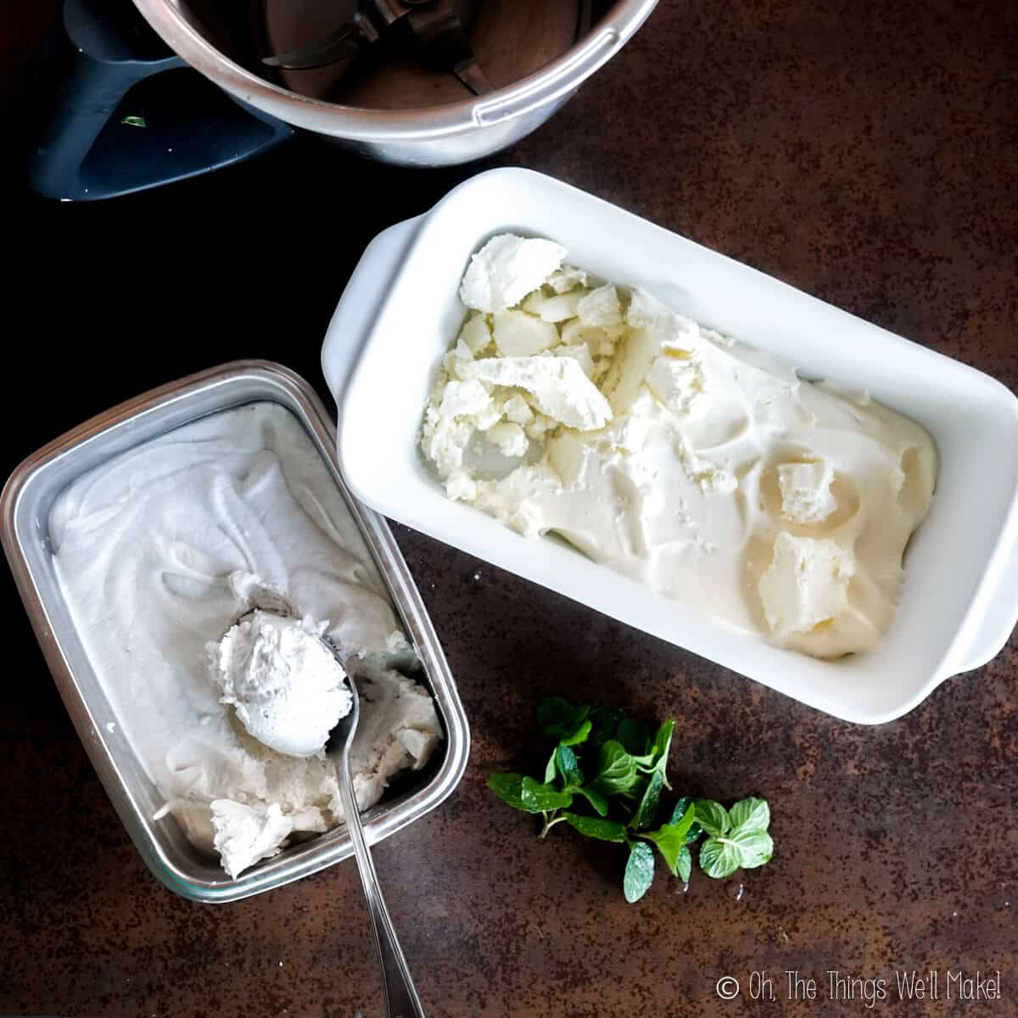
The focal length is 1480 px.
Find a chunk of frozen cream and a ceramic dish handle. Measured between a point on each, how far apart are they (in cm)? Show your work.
Chunk of frozen cream: at (281, 681), depth ≈ 54.5 cm
Ceramic dish handle: at (362, 304), depth ≈ 53.5 cm
Offset in the image plane ≈ 14.1 cm
Depth offset = 54.5 - 53.5 = 1.0 cm
Total distance = √(offset in the image plane² + depth offset²) = √(14.1² + 1.0²) = 14.1 cm
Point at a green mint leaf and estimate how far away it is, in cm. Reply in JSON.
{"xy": [672, 839], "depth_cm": 58.5}
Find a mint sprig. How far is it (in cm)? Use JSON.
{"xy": [632, 798], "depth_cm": 59.4}
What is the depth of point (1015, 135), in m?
0.603
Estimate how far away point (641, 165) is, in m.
0.600
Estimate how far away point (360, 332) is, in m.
0.534
